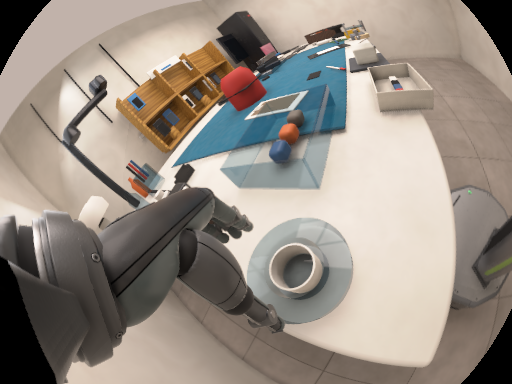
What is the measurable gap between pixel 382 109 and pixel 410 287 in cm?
44.9

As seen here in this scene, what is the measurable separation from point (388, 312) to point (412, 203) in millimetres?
184

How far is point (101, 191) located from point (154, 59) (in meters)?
1.968

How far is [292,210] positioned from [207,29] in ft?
12.653

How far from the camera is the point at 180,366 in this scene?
44.4 cm

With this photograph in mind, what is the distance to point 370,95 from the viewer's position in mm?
426

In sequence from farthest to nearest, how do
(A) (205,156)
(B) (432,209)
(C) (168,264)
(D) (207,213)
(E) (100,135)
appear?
(E) (100,135)
(A) (205,156)
(B) (432,209)
(D) (207,213)
(C) (168,264)

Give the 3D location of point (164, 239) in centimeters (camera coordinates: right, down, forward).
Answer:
(-4.1, 2.1, 6.6)

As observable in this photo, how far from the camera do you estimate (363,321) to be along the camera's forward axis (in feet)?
0.516

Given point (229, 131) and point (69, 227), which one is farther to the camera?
point (229, 131)

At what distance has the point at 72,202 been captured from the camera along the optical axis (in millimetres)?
1077

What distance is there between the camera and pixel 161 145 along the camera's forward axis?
1689mm

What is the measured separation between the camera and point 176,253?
70 millimetres

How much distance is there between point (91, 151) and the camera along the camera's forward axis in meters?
1.239

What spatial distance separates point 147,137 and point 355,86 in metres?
2.061

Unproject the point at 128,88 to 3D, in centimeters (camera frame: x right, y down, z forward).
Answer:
(-164.8, -133.8, 145.7)

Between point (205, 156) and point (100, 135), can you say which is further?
point (100, 135)

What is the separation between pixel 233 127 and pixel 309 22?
317.6 centimetres

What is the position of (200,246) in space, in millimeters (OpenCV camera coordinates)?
(-29, 28, 81)

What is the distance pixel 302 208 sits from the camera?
0.348 metres

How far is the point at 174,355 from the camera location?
0.510 meters

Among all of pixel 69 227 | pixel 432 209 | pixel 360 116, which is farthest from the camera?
pixel 360 116

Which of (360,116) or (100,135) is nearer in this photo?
(360,116)
